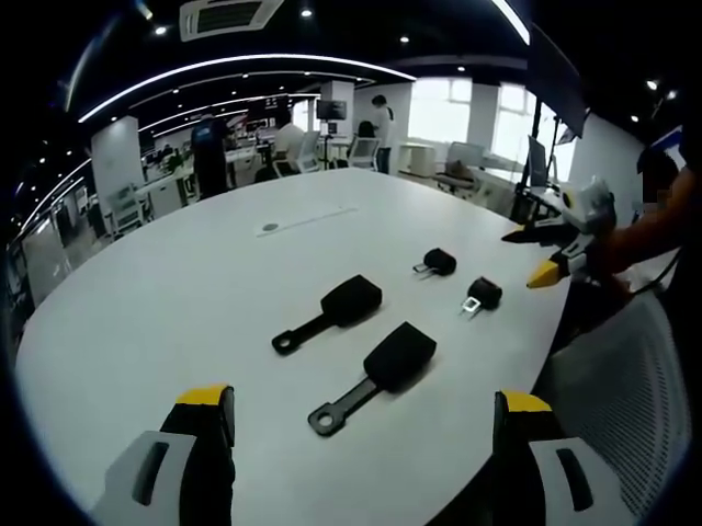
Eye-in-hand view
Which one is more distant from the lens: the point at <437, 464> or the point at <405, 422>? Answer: the point at <405, 422>
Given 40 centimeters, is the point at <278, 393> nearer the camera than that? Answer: yes
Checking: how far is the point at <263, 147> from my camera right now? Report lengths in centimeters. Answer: 259.0 centimeters
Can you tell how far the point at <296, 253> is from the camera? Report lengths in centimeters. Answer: 43.0 centimeters
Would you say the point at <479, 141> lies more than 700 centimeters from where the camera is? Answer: no
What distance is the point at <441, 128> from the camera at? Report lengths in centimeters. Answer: 406.8 centimeters
